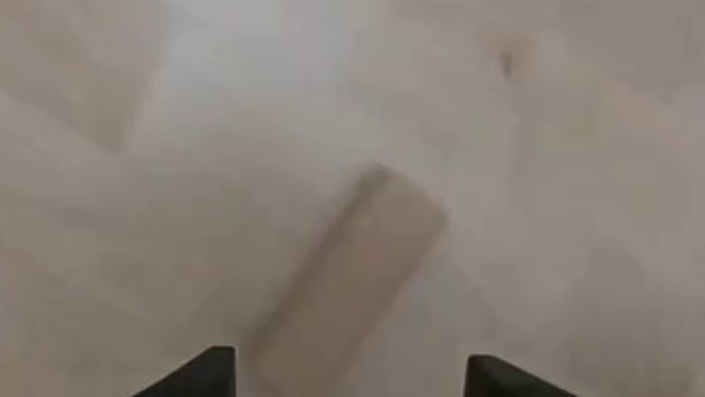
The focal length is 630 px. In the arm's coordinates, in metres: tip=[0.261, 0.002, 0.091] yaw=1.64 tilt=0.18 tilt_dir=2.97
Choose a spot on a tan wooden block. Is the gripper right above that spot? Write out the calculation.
Tan wooden block: at (383, 235)
Where the gripper would land: (307, 259)
Offset right in the image ≈ 0.025 m
Offset up in the image ≈ 0.008 m
Image right, in the arm's axes = (cos(yaw), sin(yaw)) = (cos(1.64), sin(1.64)) = (-0.069, 0.998)
Image up, in the arm's axes = (-sin(yaw), cos(yaw)) = (-0.998, -0.069)
Move = offset right × image right + offset up × image up = 0.025 × (-0.069, 0.998) + 0.008 × (-0.998, -0.069) = (-0.010, 0.024) m
Goal = tip + move = (0.261, 0.002) + (-0.010, 0.024) = (0.251, 0.026) m
Distance to move = √((-0.010)² + 0.024²) = 0.026 m
Lined up (within 0.02 m)? 0.026 ≥ 0.02, so no
